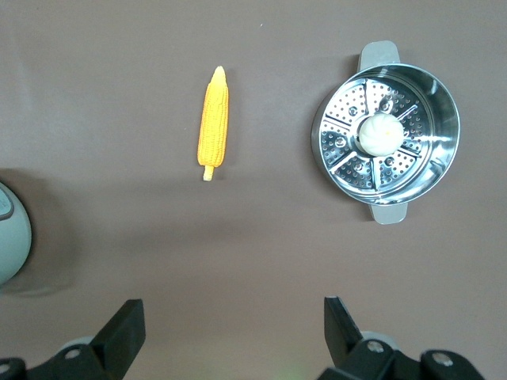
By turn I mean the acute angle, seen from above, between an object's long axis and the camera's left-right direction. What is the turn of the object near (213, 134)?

82 degrees

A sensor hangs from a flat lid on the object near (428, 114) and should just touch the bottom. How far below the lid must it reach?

65mm

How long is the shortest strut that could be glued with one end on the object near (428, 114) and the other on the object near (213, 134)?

151mm

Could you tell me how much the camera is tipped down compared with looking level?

80 degrees

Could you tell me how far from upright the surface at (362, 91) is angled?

85 degrees

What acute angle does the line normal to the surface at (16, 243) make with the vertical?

85 degrees

